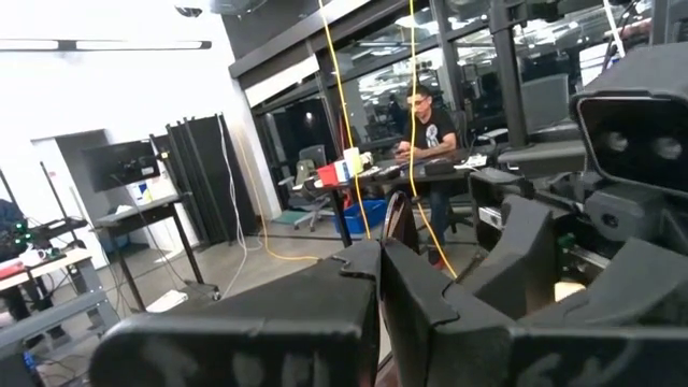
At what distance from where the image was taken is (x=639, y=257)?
0.122m

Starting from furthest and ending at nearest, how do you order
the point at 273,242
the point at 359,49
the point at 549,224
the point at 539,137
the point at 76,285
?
the point at 273,242 → the point at 359,49 → the point at 76,285 → the point at 539,137 → the point at 549,224

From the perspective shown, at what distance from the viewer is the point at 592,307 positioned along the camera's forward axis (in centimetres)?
12.0

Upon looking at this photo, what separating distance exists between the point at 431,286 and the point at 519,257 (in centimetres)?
10.0

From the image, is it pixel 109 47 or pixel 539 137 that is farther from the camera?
pixel 109 47

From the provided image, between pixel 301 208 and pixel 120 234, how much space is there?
9.271 ft

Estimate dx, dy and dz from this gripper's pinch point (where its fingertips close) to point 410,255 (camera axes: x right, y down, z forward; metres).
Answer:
(0.007, -0.003, -0.016)

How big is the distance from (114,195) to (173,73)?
7.691 ft

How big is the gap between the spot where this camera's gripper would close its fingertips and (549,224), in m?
0.098

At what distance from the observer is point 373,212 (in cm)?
370.6

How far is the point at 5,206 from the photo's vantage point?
9.672 feet

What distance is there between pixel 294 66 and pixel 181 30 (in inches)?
63.06

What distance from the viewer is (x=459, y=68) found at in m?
3.518

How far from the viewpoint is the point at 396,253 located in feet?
0.309

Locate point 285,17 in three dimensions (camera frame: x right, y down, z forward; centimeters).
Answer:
(-82.0, -238.3, 460.8)

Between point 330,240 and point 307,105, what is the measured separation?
2039mm

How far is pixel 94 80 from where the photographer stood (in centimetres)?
426.2

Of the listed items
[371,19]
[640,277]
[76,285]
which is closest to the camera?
[640,277]

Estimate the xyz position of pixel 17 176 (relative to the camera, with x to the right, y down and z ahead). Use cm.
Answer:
(-354.2, -21.3, 370.3)

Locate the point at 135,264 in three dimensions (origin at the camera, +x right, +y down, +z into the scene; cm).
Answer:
(-270.8, 87.8, 443.0)

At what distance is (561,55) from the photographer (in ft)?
9.776

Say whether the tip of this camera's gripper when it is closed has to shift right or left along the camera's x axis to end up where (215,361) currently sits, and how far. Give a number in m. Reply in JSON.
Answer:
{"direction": "left", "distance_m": 0.024}

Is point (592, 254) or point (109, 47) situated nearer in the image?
point (592, 254)

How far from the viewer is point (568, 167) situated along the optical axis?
33.83 inches

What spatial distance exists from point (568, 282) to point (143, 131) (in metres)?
5.300

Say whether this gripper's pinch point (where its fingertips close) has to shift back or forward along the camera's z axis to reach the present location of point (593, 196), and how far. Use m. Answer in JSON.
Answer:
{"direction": "forward", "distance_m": 0.044}

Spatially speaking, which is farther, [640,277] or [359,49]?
[359,49]
